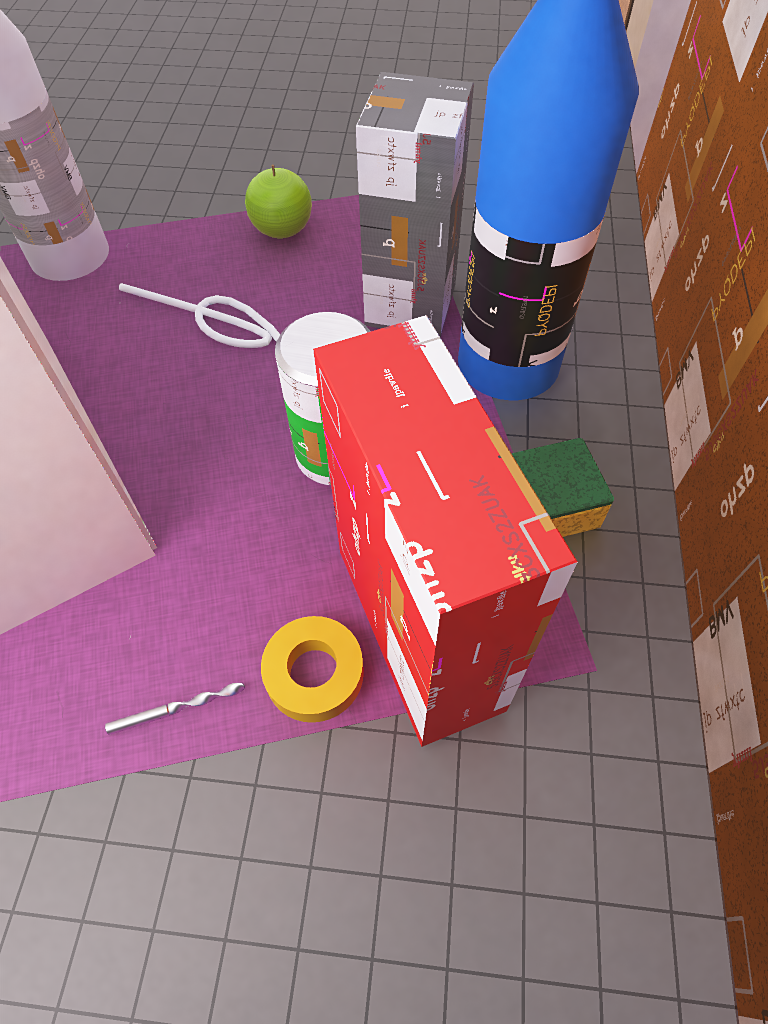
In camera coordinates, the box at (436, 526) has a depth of 29.1 cm.
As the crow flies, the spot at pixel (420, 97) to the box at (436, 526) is 36.7 cm.
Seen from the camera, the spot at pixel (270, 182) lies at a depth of 66.2 cm.
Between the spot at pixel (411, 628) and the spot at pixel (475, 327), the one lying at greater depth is the spot at pixel (475, 327).
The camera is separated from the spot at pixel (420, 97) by 50.4 cm.
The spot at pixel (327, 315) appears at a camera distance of 47.9 cm.
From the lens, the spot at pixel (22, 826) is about 42.8 cm away.
